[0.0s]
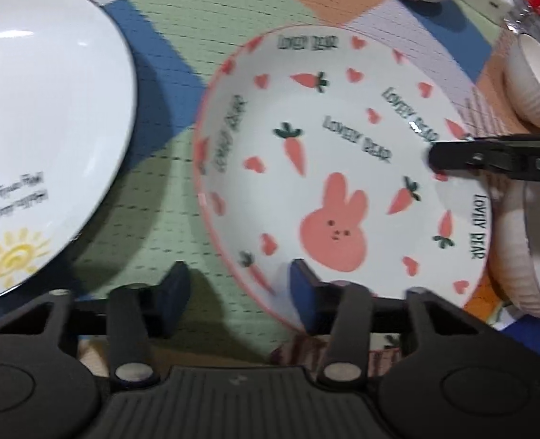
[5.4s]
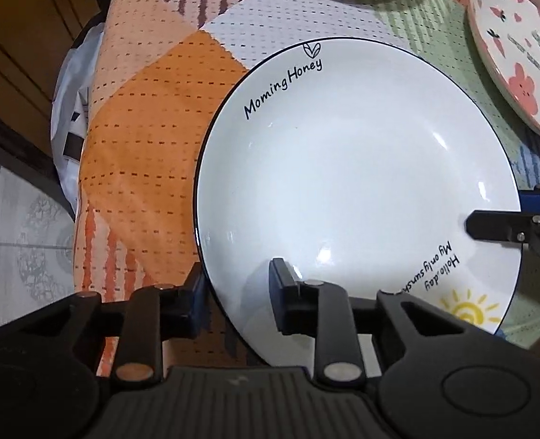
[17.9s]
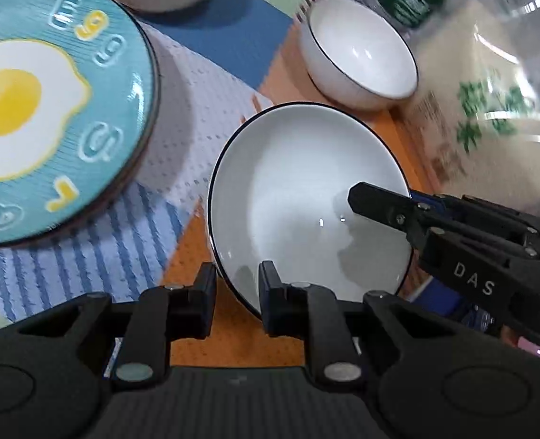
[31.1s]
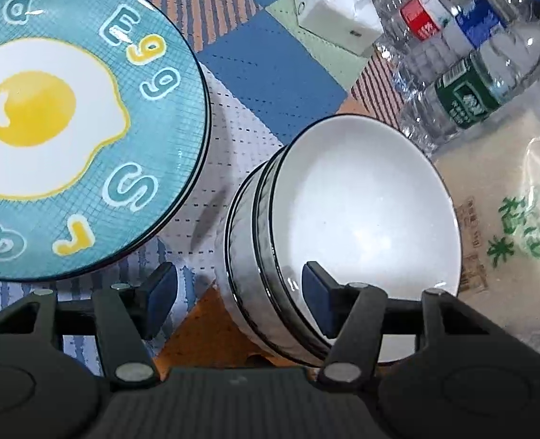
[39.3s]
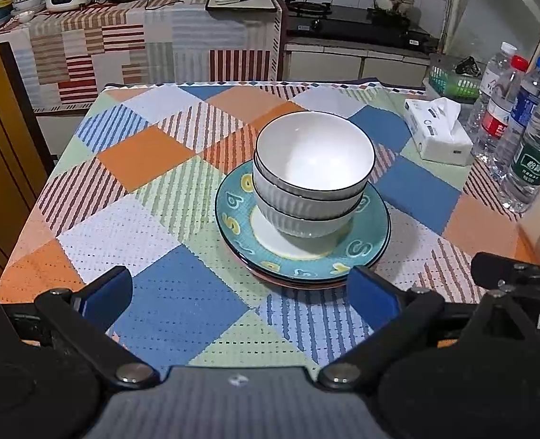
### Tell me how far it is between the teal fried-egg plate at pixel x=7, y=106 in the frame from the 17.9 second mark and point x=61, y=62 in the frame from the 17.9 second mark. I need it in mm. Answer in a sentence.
A straight line from the teal fried-egg plate at pixel x=7, y=106 in the frame from the 17.9 second mark to point x=61, y=62 in the frame from the 17.9 second mark would be 49 mm long.

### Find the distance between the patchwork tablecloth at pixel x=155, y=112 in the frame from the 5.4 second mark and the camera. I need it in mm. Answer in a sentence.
The distance from the camera to the patchwork tablecloth at pixel x=155, y=112 in the frame from the 5.4 second mark comes out to 189 mm.

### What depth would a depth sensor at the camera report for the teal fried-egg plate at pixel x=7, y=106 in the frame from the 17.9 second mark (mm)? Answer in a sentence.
Along the camera's viewing axis, the teal fried-egg plate at pixel x=7, y=106 in the frame from the 17.9 second mark is 170 mm out.

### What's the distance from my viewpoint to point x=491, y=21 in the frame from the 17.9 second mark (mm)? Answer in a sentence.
From the lens, point x=491, y=21 in the frame from the 17.9 second mark is about 227 mm away.

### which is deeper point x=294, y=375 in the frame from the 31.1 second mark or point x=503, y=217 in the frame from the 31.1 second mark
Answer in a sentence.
As for point x=294, y=375 in the frame from the 31.1 second mark and point x=503, y=217 in the frame from the 31.1 second mark, the farther away is point x=503, y=217 in the frame from the 31.1 second mark.

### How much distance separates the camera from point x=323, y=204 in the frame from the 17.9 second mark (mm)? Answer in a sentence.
From where the picture was taken, point x=323, y=204 in the frame from the 17.9 second mark is about 199 mm away.

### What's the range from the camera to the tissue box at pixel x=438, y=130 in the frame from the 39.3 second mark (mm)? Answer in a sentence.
The tissue box at pixel x=438, y=130 in the frame from the 39.3 second mark has a depth from the camera of 535 mm.

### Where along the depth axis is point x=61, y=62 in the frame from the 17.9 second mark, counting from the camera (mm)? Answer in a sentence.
Looking through the camera, point x=61, y=62 in the frame from the 17.9 second mark is about 192 mm away.

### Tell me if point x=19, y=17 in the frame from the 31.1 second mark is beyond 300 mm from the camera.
No.

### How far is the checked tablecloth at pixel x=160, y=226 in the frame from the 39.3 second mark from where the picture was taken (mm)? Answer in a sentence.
The distance between the lens and the checked tablecloth at pixel x=160, y=226 in the frame from the 39.3 second mark is 426 mm.

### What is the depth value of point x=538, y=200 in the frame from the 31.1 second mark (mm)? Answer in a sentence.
Along the camera's viewing axis, point x=538, y=200 in the frame from the 31.1 second mark is 232 mm out.

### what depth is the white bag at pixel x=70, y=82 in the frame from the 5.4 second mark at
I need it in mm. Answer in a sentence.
The white bag at pixel x=70, y=82 in the frame from the 5.4 second mark sits 449 mm from the camera.

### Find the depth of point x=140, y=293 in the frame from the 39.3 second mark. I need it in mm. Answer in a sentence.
From where the picture was taken, point x=140, y=293 in the frame from the 39.3 second mark is about 357 mm away.

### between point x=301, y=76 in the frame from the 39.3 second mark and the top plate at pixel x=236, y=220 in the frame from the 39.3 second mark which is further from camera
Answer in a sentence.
Of point x=301, y=76 in the frame from the 39.3 second mark and the top plate at pixel x=236, y=220 in the frame from the 39.3 second mark, the one farther from the camera is point x=301, y=76 in the frame from the 39.3 second mark.

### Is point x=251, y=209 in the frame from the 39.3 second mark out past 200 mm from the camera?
Yes.

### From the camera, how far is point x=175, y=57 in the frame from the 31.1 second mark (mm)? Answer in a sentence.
From where the picture was taken, point x=175, y=57 in the frame from the 31.1 second mark is about 193 mm away.

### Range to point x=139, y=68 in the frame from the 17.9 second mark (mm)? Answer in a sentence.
The camera sees point x=139, y=68 in the frame from the 17.9 second mark at a depth of 195 mm.

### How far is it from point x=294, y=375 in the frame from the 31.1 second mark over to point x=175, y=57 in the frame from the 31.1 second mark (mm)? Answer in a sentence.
A straight line from point x=294, y=375 in the frame from the 31.1 second mark to point x=175, y=57 in the frame from the 31.1 second mark would be 193 mm long.

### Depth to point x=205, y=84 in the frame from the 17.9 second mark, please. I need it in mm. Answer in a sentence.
In camera coordinates, point x=205, y=84 in the frame from the 17.9 second mark has a depth of 266 mm.

